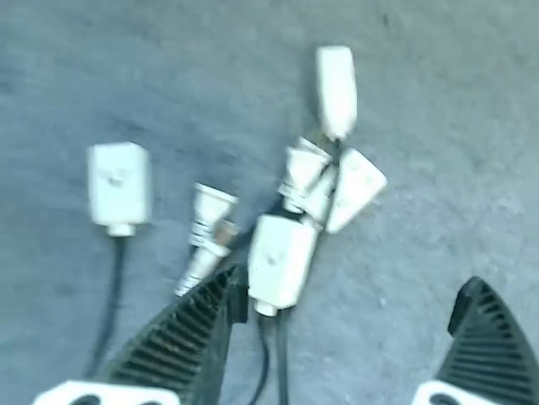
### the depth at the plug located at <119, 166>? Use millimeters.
232 millimeters

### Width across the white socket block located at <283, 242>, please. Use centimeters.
3.5 centimeters

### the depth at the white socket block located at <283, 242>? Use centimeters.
21.7 centimeters

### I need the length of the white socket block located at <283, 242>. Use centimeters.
5.7 centimeters

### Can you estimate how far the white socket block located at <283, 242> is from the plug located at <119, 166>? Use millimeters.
110 millimeters

